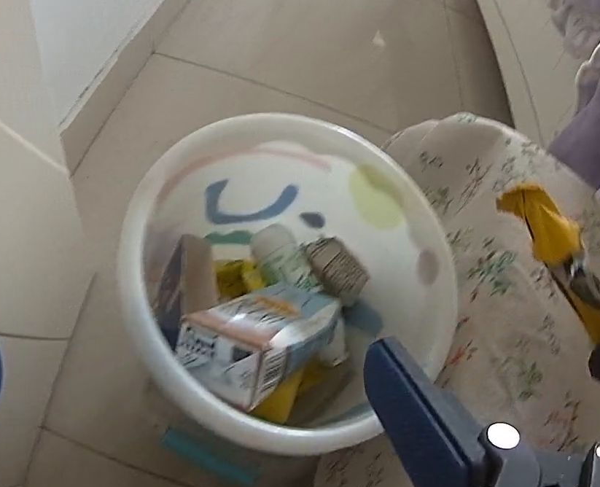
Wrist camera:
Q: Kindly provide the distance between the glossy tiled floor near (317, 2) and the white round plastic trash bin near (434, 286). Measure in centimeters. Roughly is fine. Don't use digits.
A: Eighty-five centimetres
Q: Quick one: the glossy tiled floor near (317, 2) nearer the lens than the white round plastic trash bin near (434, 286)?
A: Nope
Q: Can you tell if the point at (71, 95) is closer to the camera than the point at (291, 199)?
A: Nope
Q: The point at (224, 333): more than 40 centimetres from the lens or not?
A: Nope
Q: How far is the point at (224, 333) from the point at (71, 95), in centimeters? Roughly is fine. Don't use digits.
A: Forty-three centimetres
